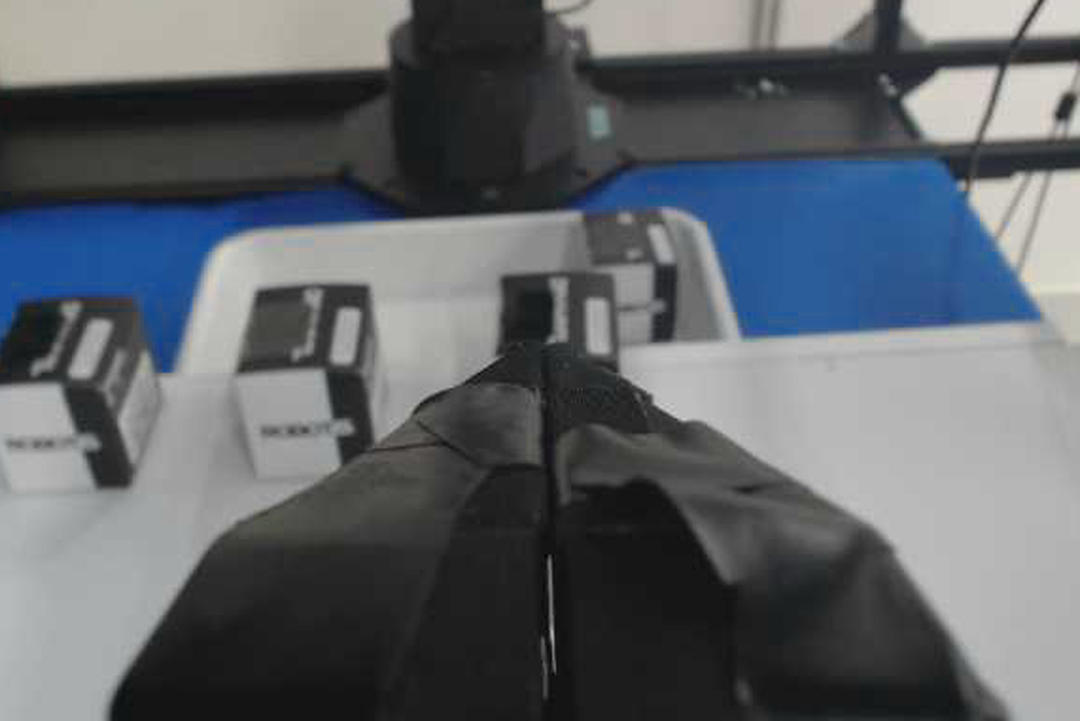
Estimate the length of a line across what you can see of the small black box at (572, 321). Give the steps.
Real size ~ 4.3 cm
Endpoints: (502, 321), (615, 321)
Apparent size = 615 - 502 = 113 px
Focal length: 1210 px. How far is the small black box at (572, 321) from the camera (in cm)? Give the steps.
Depth = focal length * real size / apparent size = 1210 * 4.3 / 113 = 46.0 cm
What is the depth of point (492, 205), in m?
0.758
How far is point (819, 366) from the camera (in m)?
0.523
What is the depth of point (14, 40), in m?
1.545
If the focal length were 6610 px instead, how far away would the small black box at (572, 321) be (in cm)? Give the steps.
Depth = focal length * real size / apparent size = 6610 * 4.3 / 113 = 251.5 cm
